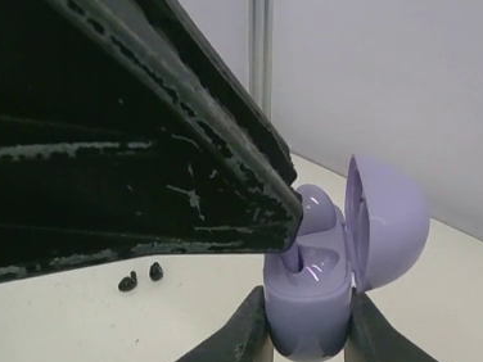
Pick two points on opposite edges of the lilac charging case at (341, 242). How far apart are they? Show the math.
Real size ≈ 4.7 cm
Opposite edges: (269, 327), (400, 174)
Size in the image = sqrt((400 - 269)^2 + (327 - 174)^2) = 201 px
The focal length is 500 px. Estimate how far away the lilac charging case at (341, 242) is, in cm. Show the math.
Depth = focal length * real size / size in the image = 500 * 4.7 / 201 = 11.7 cm
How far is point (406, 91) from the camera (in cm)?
70.4
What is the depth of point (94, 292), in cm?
52.1
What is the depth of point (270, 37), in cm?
85.5
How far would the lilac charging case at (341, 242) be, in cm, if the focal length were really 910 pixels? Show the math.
Depth = focal length * real size / size in the image = 910 * 4.7 / 201 = 21.3 cm
